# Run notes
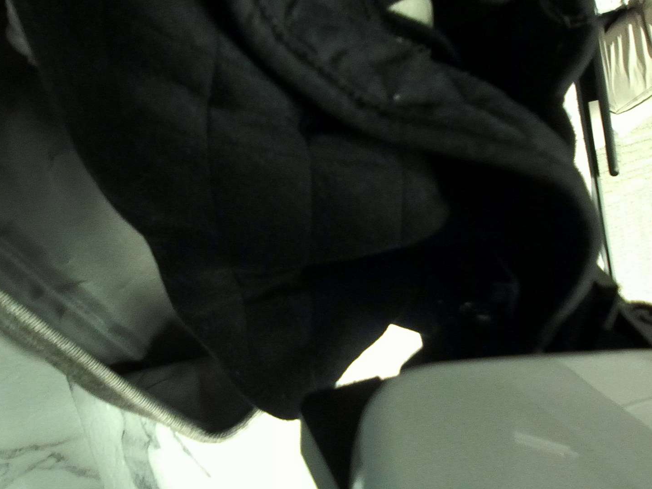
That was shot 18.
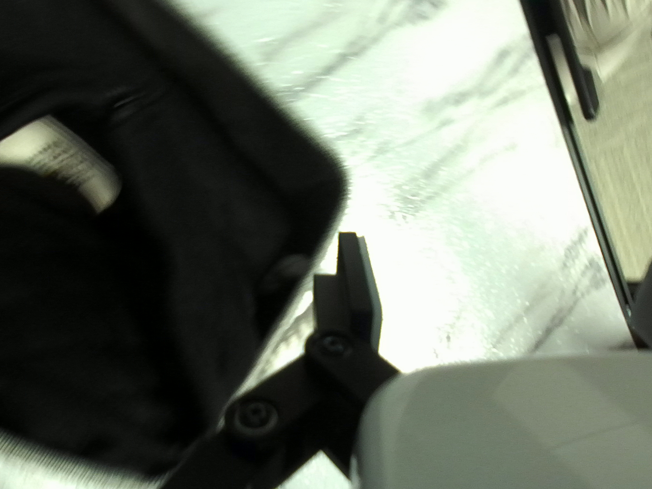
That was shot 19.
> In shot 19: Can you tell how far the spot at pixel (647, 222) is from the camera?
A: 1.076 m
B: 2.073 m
B
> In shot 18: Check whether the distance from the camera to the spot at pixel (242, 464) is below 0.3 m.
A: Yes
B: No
B
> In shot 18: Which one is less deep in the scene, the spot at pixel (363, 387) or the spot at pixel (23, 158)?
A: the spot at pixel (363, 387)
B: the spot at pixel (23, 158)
A
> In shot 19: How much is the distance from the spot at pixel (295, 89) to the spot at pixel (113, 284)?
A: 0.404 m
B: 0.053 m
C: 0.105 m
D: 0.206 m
D
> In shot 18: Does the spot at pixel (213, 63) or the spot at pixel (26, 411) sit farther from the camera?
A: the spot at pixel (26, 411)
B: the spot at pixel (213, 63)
A
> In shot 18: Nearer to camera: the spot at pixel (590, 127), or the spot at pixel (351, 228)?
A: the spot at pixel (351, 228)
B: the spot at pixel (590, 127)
A
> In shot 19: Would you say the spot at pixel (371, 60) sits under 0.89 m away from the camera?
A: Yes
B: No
A
